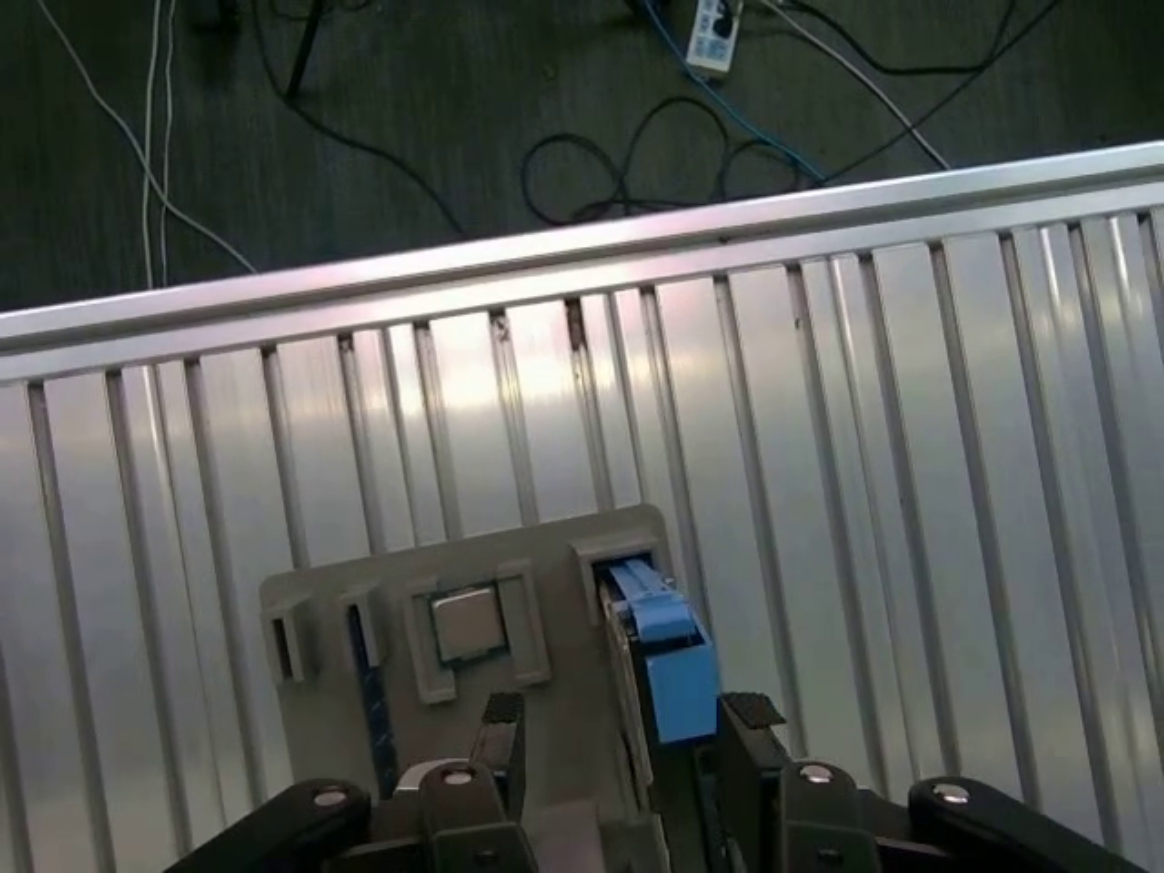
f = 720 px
Question: How far away does the square silver chip sit from the point where this was shot (centimeters)? Leave out the unit.
Answer: 35.5

Question: What gripper opening do I need for the square silver chip (centimeters)? Leave out the unit.
Answer: 3.1

